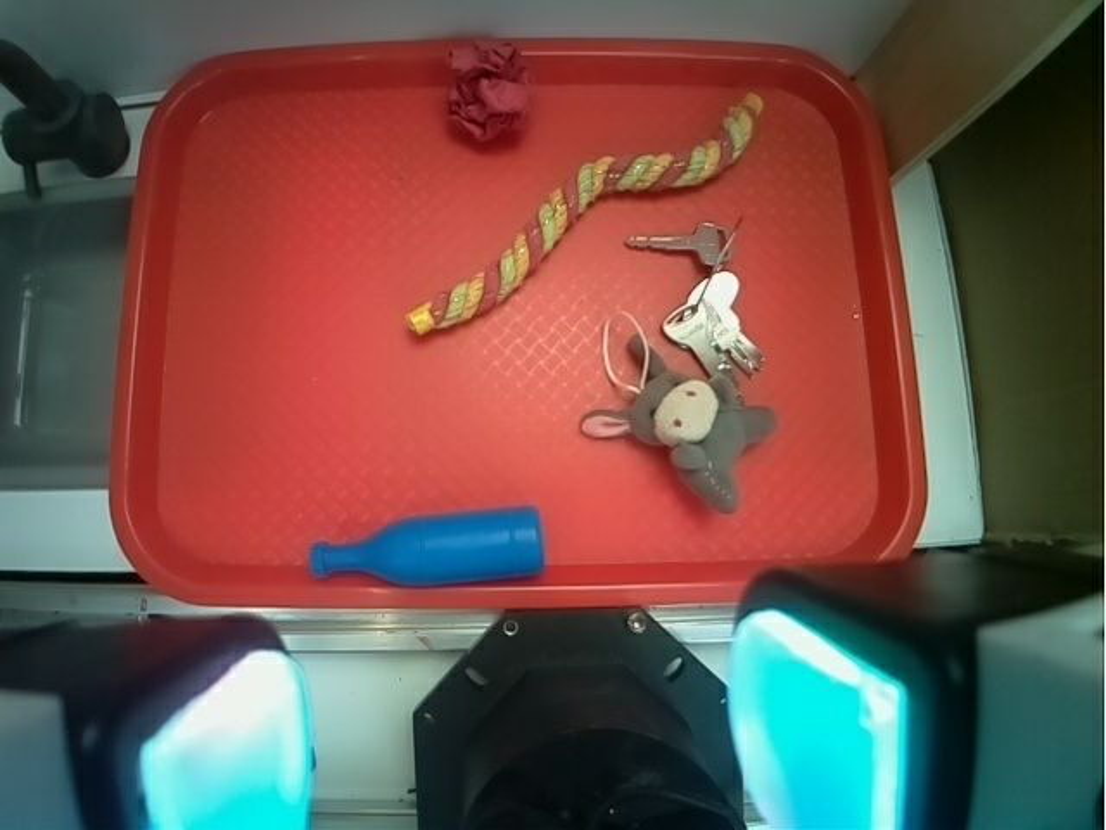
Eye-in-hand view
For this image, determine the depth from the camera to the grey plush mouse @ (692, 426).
approximately 259 mm
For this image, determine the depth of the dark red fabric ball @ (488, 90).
approximately 285 mm
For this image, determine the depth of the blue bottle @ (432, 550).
approximately 258 mm
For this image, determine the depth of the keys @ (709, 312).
approximately 294 mm
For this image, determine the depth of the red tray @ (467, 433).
approximately 291 mm
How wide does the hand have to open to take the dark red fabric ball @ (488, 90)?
approximately 42 mm
